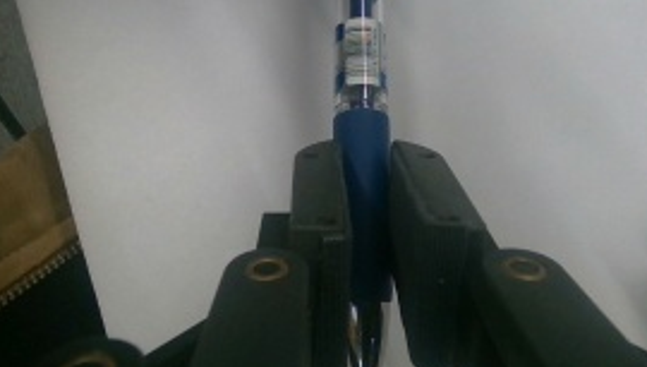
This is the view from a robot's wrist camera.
From where this photo was taken, how far away is the surface at [636, 94] (inches)? Round it.
6

How far away does the blue pen at [360, 44] sit from the point where this was shot (inches)? Round it.
4

What is the direct line distance between the surface at [511, 209] and the surface at [310, 224] (inches)? Round it.
3

I want to know how far the surface at [511, 209] is from the camera. In inches, please. Round it.
5

